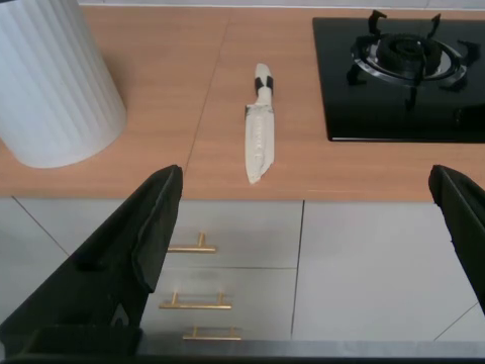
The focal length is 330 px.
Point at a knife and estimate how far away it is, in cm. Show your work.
Pixel: (261, 127)
Edge pixels: (246, 123), (274, 123)
Size in pixels = 274 - 246 = 28 px
Real size ≈ 4.3 cm
Depth = focal length * real size / size in pixels = 330 * 4.3 / 28 = 50.7 cm
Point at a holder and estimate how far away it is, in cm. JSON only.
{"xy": [43, 82], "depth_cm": 35.9}
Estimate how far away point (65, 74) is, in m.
0.37
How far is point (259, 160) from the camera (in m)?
0.45
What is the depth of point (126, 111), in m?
0.52
